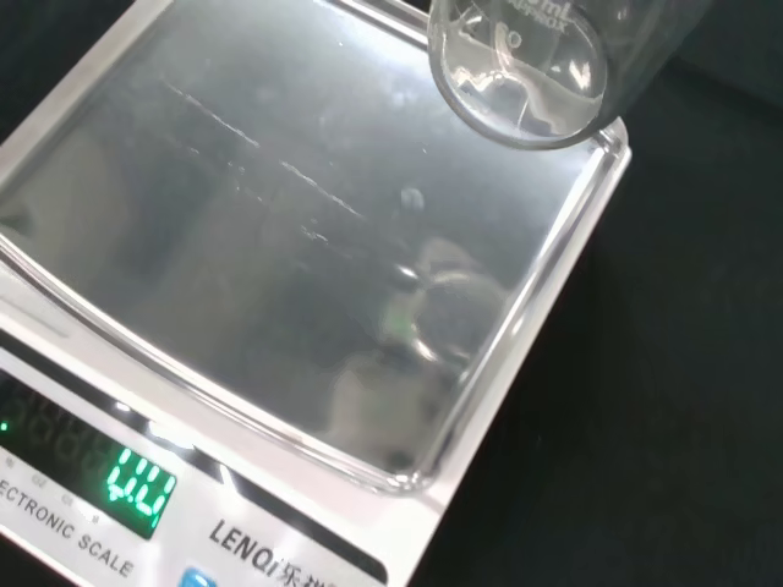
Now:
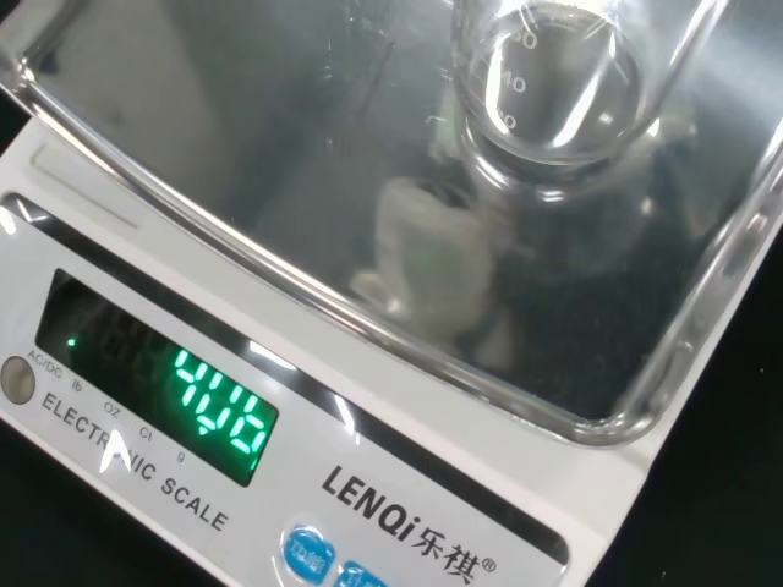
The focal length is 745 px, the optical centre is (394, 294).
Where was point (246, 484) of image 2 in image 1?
[149, 539]
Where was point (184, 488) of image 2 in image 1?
[97, 543]
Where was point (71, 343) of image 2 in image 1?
[4, 427]
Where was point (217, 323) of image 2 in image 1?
[128, 411]
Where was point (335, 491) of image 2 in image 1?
[219, 539]
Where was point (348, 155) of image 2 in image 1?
[233, 286]
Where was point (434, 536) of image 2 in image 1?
[293, 570]
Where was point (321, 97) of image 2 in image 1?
[213, 242]
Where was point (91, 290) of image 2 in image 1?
[23, 384]
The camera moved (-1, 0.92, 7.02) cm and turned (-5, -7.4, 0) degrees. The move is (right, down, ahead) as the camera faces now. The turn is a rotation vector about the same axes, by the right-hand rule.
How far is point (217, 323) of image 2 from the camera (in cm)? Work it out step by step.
In image 1: (128, 411)
Lens distortion: small
Without the rotation = (128, 411) rotated by (5, 7.4, 0) degrees = (234, 342)
Shift in y = 342 − 323 = 19 px
Pixels from centre = 342 − 294 = 48 px
Depth = (focal length × move down − pixels from centre × move ahead) ÷ shift = (745 × 0.92 − 48 × 7.02) ÷ 19 = (685.4 − 336.96) ÷ 19 = 348.44 ÷ 19 = 18.3 cm
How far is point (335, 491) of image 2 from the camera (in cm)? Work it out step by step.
In image 1: (219, 539)
Lens distortion: small
Without the rotation = (219, 539) rotated by (5, 7.4, 0) degrees = (321, 464)
Shift in y = 464 − 491 = -27 px
Pixels from centre = 464 − 294 = 170 px
Depth = (focal length × move down − pixels from centre × move ahead) ÷ shift = (745 × 0.92 − 170 × 7.02) ÷ (-27) = (685.4 − 1193.4) ÷ (-27) = -508 ÷ (-27) = 18.8 cm
